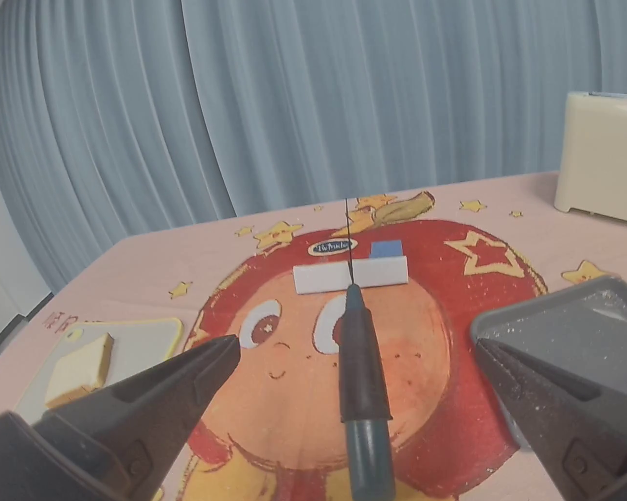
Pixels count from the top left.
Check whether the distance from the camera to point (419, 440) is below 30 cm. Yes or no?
Yes
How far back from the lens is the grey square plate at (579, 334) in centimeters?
12.0
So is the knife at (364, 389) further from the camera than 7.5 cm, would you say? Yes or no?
Yes
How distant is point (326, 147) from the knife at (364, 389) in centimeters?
87.3
